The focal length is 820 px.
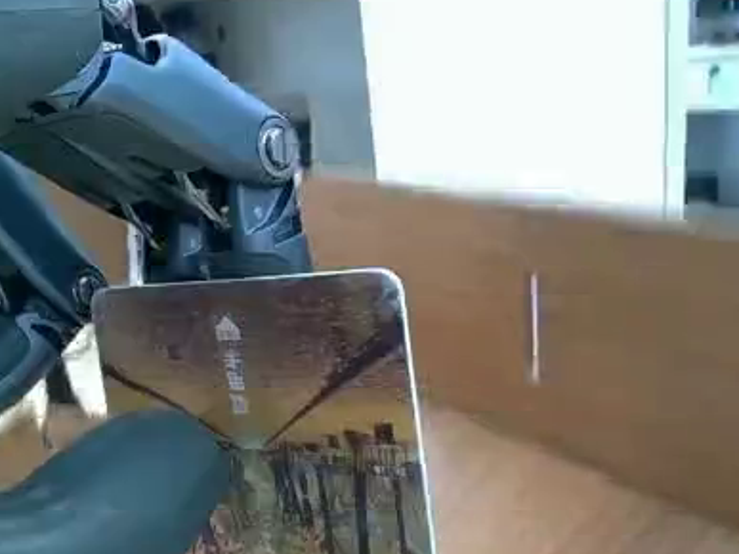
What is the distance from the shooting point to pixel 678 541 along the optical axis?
6.63 inches

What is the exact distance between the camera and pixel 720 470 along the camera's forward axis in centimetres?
16.7

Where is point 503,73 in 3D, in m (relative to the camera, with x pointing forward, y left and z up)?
(0.378, -0.055, 0.088)

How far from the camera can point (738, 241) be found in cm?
15.3

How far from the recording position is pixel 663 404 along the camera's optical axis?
173mm

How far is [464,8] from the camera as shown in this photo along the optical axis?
1.174 ft

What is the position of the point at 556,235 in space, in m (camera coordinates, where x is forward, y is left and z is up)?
(0.182, -0.038, 0.008)

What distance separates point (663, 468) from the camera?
178mm

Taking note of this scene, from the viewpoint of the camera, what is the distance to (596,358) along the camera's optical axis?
0.183 metres

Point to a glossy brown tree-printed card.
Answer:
[293,537]

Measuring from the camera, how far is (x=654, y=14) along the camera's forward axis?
0.426m
